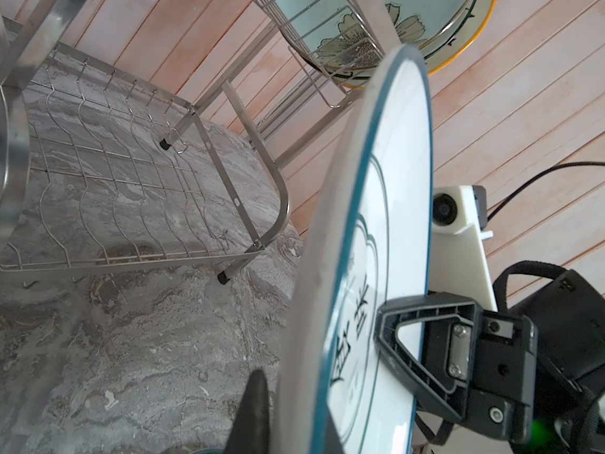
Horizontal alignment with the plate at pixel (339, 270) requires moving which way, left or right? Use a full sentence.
The plate at pixel (339, 270) is positioned to the gripper's right.
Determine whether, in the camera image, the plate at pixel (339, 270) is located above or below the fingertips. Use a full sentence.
In the camera image, the plate at pixel (339, 270) is above the fingertips.
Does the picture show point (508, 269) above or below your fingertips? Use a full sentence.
Point (508, 269) appears above the fingertips in the picture.
